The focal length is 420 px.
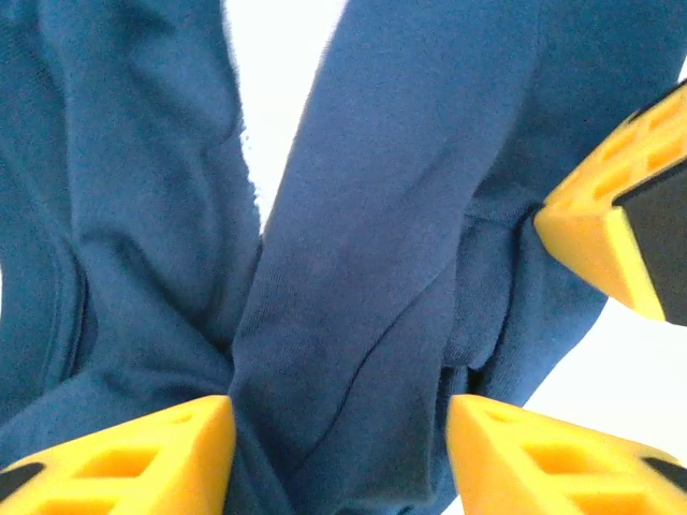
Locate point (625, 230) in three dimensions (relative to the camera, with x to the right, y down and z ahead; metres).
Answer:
(0.062, -0.006, 0.090)

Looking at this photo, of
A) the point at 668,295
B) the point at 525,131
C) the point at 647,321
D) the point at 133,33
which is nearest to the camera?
the point at 668,295

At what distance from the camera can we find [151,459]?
7.1 centimetres

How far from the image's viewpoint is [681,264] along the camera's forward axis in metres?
0.088

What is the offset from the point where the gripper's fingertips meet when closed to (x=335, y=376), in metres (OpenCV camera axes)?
(-0.001, -0.003, 0.025)

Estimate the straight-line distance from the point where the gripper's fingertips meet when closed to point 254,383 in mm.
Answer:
28

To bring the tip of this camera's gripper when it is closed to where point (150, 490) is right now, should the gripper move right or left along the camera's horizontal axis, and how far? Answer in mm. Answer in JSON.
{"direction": "left", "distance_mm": 26}

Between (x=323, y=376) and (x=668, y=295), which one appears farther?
(x=323, y=376)

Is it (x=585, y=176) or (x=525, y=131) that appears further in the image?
(x=525, y=131)

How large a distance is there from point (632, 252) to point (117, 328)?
0.130 metres

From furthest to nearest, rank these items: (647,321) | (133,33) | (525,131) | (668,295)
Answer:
(647,321) → (525,131) → (133,33) → (668,295)

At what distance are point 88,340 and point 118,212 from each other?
4.3cm

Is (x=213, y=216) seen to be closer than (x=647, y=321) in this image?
Yes

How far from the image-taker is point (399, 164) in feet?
0.390

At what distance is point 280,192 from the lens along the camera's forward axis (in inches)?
4.62

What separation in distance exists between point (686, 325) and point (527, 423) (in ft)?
0.174

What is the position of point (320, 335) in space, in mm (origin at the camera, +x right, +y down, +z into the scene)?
(-5, 21, 118)

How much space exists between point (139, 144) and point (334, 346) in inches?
3.05

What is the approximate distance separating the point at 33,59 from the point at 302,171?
0.080 m

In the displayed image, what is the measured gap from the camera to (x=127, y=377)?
11.5 centimetres

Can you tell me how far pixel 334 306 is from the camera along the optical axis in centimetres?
11.8

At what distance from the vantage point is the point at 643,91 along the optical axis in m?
0.142

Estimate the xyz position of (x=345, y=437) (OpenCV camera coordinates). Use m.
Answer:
(0.002, 0.049, 0.115)

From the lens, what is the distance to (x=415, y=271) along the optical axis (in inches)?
4.67

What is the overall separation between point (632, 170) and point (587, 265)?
26mm

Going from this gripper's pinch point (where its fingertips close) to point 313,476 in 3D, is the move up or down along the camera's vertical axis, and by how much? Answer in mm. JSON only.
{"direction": "down", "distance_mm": 23}

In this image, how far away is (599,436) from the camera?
0.230 ft
